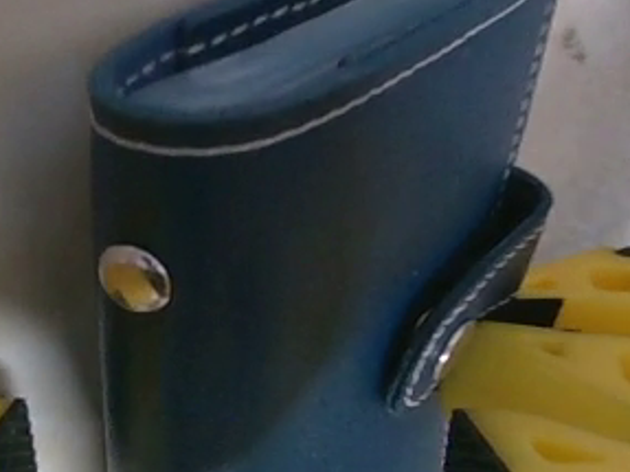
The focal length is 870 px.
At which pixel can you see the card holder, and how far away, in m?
[293, 167], 0.075 m

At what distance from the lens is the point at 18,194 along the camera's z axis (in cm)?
8.3

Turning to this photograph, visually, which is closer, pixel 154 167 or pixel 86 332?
pixel 154 167

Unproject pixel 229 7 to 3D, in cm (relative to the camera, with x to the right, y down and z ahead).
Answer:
(-0.9, -2.4, 8.7)

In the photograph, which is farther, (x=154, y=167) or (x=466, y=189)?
(x=466, y=189)

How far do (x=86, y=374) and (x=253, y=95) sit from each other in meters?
0.046

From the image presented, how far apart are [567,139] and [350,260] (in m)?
0.096

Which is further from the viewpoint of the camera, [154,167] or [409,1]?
[409,1]

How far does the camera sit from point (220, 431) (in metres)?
0.087

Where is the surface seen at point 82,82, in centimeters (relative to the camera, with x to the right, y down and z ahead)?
(-2.3, -1.5, 8.4)

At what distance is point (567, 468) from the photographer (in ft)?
0.262

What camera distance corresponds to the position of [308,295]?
0.087m

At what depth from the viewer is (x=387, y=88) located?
8.5 cm

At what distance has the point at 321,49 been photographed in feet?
0.279

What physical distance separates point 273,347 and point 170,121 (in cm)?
2.9

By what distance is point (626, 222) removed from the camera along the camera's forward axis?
21.7 cm

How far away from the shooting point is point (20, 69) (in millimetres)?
78

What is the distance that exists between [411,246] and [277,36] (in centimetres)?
3.1
